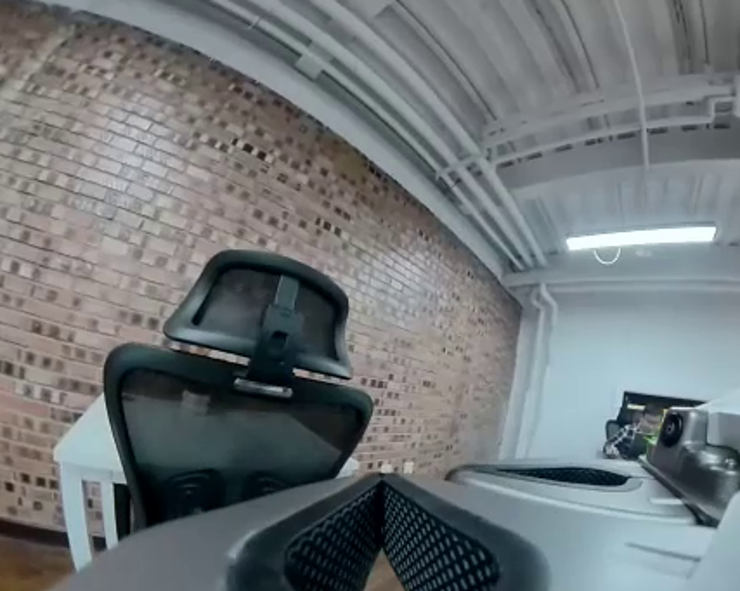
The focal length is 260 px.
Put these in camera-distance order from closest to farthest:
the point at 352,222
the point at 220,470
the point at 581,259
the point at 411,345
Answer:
the point at 220,470, the point at 352,222, the point at 411,345, the point at 581,259

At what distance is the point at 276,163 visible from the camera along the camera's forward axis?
49.52 inches

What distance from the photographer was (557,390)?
2.460 meters

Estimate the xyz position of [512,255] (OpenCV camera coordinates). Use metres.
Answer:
(1.455, -0.455, 2.529)

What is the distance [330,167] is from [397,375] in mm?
1340

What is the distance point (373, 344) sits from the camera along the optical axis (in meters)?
1.546

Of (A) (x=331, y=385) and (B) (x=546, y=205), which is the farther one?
(B) (x=546, y=205)

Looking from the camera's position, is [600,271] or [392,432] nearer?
[392,432]

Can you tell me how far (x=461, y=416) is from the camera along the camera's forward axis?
214.2 centimetres

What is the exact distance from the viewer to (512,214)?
1.981 metres

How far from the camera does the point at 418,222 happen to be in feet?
6.319

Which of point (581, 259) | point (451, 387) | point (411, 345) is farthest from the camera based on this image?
point (581, 259)

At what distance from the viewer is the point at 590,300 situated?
2592 mm

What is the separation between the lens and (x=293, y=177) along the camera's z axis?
1316 millimetres

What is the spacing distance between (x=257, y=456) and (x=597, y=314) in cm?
355.7

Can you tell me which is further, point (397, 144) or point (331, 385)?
point (397, 144)

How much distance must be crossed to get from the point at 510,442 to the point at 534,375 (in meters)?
0.928

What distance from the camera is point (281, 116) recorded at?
1284 mm

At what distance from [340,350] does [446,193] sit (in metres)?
2.040

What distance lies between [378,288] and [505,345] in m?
2.060

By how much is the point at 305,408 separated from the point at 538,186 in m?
2.306

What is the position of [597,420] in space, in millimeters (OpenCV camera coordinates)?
(2492, 1248, 2049)

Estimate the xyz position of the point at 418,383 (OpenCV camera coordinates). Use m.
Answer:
(0.351, 0.632, 1.780)
